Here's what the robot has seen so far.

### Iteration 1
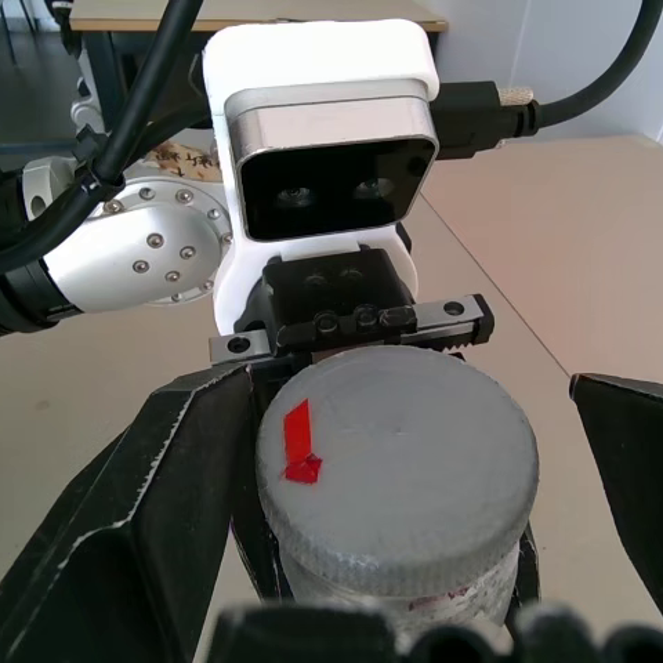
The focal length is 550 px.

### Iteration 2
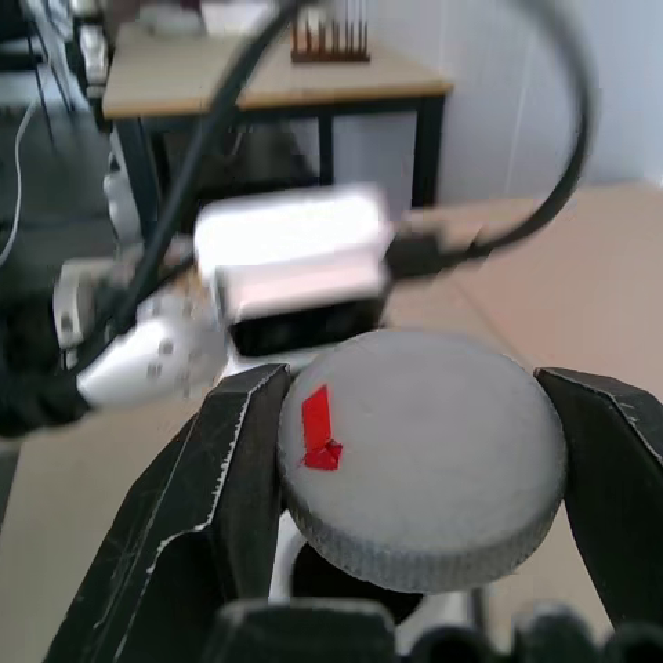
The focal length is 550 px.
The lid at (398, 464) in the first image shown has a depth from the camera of 8.5 centimeters.
